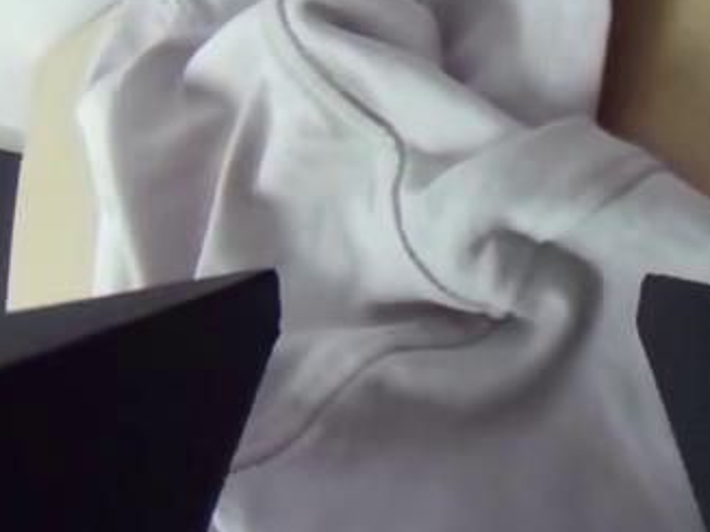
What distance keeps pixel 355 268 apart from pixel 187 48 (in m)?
0.101

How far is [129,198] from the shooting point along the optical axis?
0.208 metres

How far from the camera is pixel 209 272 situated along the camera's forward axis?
18.9cm

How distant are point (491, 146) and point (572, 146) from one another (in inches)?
0.63

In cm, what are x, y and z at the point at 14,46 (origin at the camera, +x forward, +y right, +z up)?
(56.8, -29.5, 16.9)

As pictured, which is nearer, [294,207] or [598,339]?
[598,339]

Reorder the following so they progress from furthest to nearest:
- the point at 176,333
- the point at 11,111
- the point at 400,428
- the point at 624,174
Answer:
the point at 11,111, the point at 400,428, the point at 624,174, the point at 176,333

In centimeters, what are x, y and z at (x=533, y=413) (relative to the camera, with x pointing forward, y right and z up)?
(14.6, 3.5, -3.1)

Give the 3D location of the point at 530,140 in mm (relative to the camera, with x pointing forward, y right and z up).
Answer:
(135, 33, 23)

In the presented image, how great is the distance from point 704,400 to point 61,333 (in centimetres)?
7.9

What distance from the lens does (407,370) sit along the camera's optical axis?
15.4cm

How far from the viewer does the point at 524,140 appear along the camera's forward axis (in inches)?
5.34

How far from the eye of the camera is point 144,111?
21.8cm

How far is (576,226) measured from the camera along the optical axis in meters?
0.133

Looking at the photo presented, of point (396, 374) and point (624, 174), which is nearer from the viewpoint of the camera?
point (624, 174)

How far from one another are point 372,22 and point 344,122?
2.3 centimetres

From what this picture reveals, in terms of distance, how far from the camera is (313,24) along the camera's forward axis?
16.2cm

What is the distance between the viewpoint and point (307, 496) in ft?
0.476

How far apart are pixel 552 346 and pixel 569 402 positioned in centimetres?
1.3

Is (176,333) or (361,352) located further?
(361,352)

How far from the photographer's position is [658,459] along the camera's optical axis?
127 mm

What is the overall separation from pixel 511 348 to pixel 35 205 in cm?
45.1

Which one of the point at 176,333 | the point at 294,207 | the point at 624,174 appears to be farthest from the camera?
the point at 294,207
